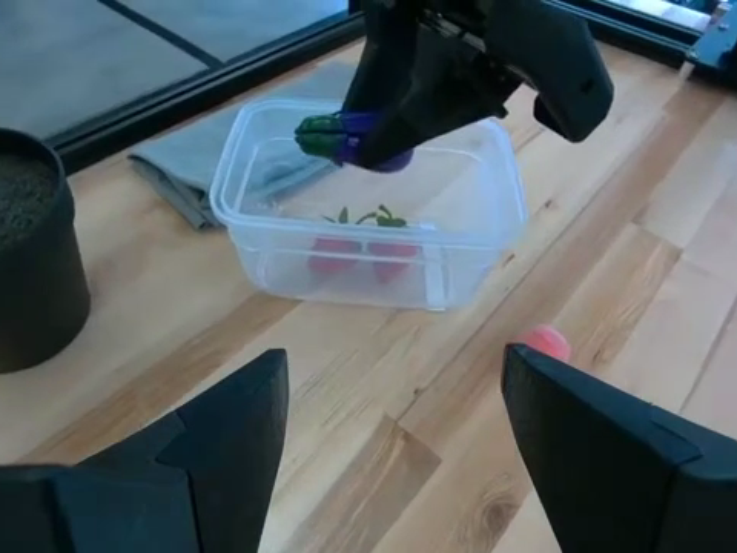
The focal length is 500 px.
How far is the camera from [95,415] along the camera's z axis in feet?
0.881

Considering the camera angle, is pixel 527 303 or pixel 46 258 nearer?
pixel 46 258

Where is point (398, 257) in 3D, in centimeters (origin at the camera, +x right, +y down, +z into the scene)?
(1.6, -1.1, 27.6)

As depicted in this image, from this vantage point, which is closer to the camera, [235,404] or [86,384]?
[235,404]

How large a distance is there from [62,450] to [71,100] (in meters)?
2.191

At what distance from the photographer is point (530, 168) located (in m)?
0.443

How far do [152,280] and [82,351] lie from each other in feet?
0.209

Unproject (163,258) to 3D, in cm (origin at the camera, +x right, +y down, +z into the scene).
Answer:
(-14.5, -1.2, 34.5)

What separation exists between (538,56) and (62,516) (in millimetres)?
205

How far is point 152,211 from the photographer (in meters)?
0.374

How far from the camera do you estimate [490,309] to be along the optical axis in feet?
1.112

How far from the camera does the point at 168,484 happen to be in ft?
0.173

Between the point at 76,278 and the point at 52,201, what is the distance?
58mm

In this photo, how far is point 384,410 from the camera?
28.5 centimetres

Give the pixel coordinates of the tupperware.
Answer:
[465, 231]

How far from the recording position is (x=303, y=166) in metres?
0.402

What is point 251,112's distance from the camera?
321mm

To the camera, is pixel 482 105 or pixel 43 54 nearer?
pixel 482 105
